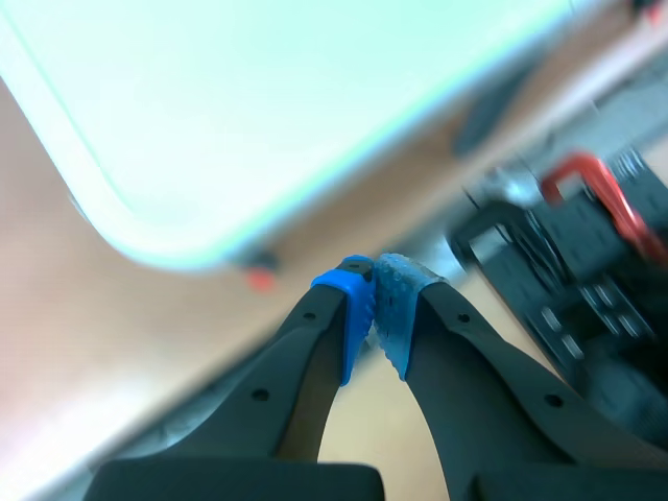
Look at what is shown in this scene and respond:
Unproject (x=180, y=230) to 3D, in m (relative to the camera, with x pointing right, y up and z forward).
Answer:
(-0.080, 0.015, 0.208)

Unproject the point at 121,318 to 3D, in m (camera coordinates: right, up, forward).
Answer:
(-0.233, -0.065, 0.441)

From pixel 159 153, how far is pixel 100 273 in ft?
0.979

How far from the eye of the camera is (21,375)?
17.32 inches

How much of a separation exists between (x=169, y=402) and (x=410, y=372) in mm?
392

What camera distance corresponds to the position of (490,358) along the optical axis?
0.076 meters

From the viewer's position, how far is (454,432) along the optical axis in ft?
0.286

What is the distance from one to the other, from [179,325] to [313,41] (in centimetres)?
32.9

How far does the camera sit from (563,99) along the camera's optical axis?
1.418 feet

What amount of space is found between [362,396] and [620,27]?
47.5 cm

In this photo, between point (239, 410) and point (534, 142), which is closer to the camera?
point (239, 410)

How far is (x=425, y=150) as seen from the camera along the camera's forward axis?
0.437m

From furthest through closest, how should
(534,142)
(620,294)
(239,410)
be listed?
(534,142) → (620,294) → (239,410)

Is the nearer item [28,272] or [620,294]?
[620,294]

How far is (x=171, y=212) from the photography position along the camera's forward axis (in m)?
0.208

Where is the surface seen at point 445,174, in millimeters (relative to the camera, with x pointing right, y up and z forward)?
(114, 88, 432)

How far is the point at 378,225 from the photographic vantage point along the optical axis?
1.415ft

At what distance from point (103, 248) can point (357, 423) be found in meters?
0.330

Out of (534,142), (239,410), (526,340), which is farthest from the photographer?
(534,142)

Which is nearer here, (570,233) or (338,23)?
(338,23)

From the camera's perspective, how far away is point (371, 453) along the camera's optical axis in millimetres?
389

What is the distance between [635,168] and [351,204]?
28.5cm

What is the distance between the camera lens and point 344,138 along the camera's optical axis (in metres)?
0.206
